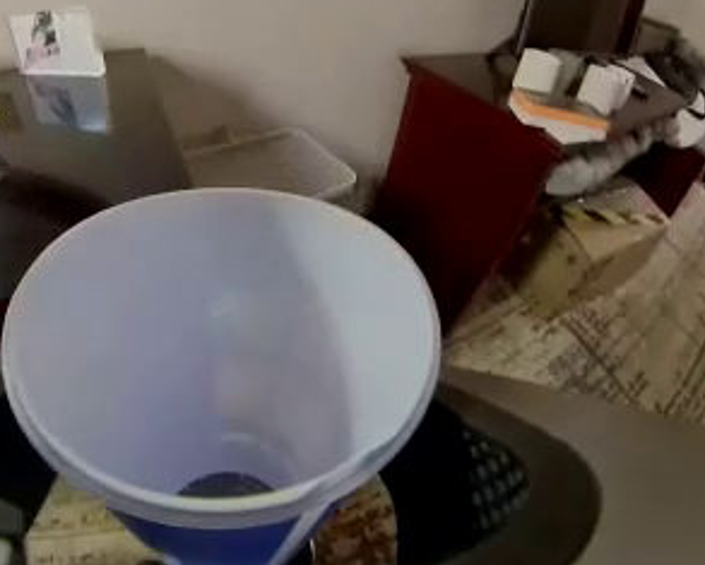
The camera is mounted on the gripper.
### What depth does the camera see the paper cup at 222,340 at?
about 12.6 cm

### What's the camera depth reading for the spot at 116,200?
about 26.1 cm

### I want to know how far the spot at 528,6 is from the camera.
about 72.3 cm

### what depth is the spot at 482,78 at
about 80.0 cm

### Depth ordering question: the spot at 547,39 in front of the spot at 251,46 relative to the camera? Answer yes or no.
no

### depth of the spot at 405,119
about 93.9 cm

### The spot at 547,39 to the paper cup at 222,340, how far?
about 110.1 cm

